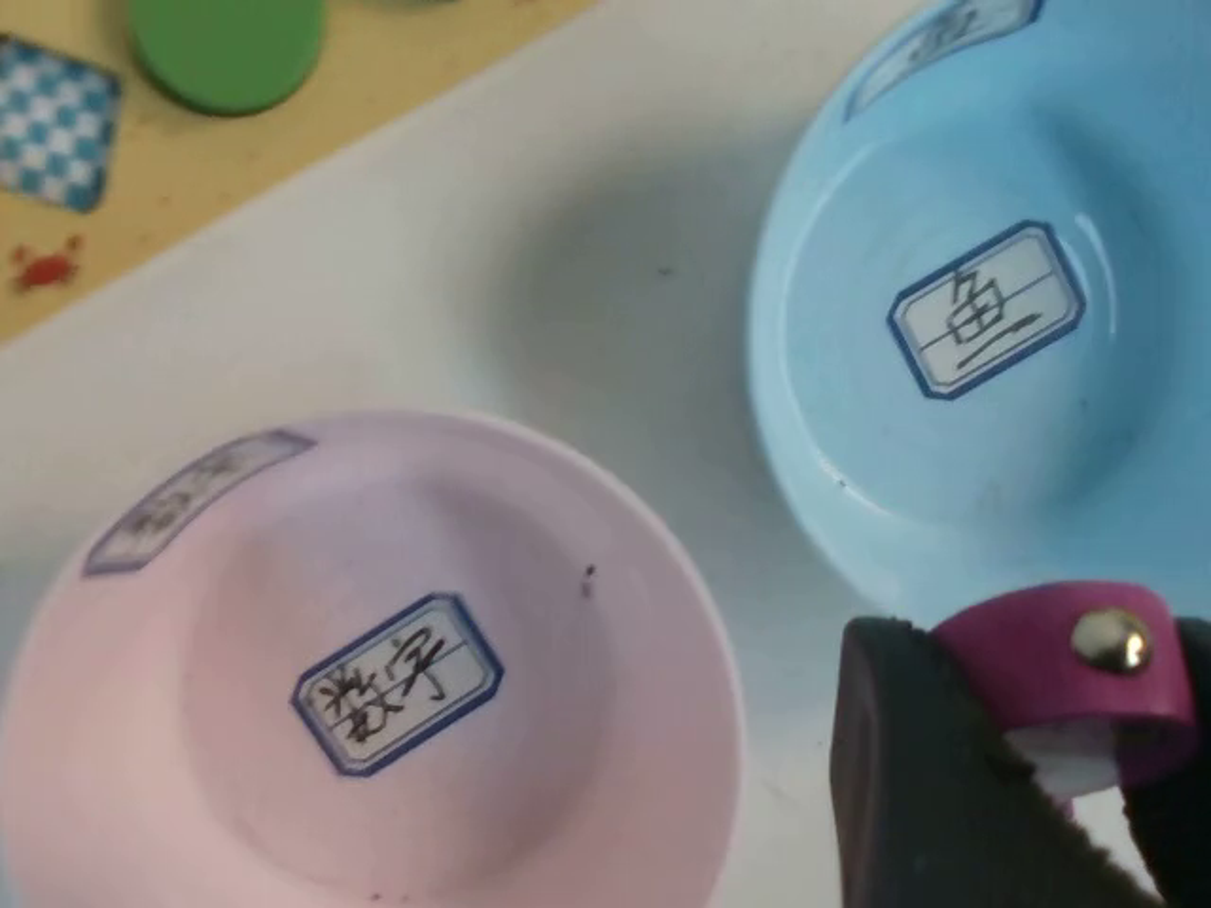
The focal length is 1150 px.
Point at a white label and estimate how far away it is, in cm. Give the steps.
Pixel: (1003, 301)
Opposite edges: (907, 356), (1064, 267)
Size in pixels = sqrt((1064 - 907)**2 + (356 - 267)**2) = 180 px
Real size ~ 3.6 cm
Depth = focal length * real size / size in pixels = 1150 * 3.6 / 180 = 23.0 cm
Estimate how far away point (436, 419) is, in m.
0.184
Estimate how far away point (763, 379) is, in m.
0.215
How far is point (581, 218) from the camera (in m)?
0.226
